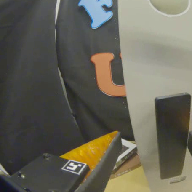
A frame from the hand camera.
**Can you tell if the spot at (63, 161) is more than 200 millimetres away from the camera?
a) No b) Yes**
a) No

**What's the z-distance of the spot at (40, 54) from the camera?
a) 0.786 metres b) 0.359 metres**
a) 0.786 metres

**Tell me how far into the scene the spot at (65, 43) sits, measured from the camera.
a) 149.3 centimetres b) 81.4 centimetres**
b) 81.4 centimetres

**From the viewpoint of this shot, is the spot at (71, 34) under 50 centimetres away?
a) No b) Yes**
a) No

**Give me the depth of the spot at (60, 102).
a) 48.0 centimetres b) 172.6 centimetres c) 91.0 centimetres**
c) 91.0 centimetres

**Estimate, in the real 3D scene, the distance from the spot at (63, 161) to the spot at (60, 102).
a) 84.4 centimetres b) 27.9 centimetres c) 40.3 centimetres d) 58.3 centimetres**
a) 84.4 centimetres

